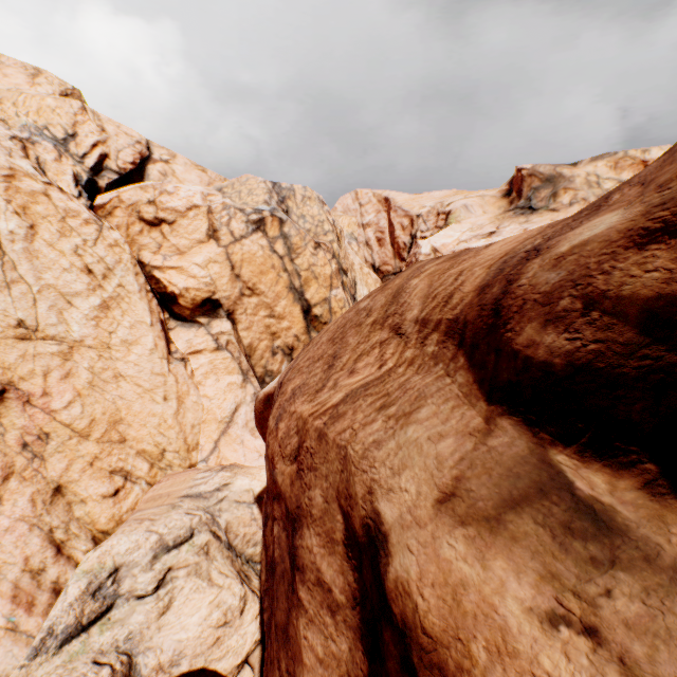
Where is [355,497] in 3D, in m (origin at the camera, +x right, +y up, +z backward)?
(0.17, -1.55, -3.29)

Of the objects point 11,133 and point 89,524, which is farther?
point 11,133

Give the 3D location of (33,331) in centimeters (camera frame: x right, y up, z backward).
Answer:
(-1363, 31, -1512)

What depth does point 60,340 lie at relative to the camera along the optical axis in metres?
16.0

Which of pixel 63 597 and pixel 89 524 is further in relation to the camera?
pixel 89 524

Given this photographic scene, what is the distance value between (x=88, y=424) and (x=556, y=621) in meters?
18.4

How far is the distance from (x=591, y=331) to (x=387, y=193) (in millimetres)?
47103

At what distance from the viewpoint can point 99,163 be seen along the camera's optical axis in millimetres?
22125

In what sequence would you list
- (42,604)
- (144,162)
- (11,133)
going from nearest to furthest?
(42,604) < (11,133) < (144,162)

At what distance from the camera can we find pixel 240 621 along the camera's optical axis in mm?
11969

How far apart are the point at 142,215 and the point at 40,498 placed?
56.7 feet

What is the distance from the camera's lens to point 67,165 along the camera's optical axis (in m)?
20.6

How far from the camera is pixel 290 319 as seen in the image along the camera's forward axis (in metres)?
27.6

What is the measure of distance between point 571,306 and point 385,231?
43963 millimetres

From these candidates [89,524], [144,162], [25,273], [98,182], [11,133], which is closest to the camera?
[89,524]

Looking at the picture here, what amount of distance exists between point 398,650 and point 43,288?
66.8 ft

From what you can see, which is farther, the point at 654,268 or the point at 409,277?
the point at 409,277

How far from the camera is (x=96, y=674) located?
30.7ft

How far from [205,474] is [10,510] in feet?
21.5

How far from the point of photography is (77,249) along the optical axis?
1795 centimetres

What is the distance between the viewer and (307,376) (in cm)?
568

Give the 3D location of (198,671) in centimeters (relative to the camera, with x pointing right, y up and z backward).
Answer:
(-462, -1096, -1116)

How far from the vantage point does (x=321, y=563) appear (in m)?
3.67
